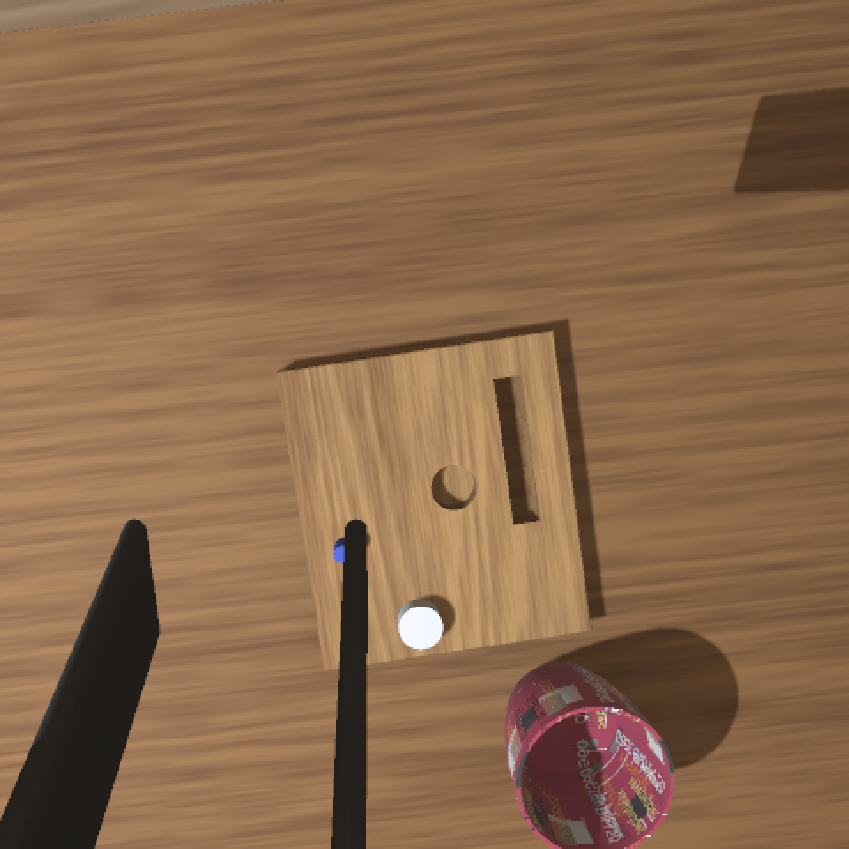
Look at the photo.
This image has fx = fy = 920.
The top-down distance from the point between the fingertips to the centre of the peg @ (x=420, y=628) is 8.7cm.
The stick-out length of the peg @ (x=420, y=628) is 0.9cm.
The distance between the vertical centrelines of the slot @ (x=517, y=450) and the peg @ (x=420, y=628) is 7.6cm.
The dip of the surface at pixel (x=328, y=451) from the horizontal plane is 0°.
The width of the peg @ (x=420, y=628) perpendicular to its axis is 1.7cm.
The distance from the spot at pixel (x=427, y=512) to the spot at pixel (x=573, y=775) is 12.2cm.
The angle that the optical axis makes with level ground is 83°.
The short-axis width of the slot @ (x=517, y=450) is 1.0cm.
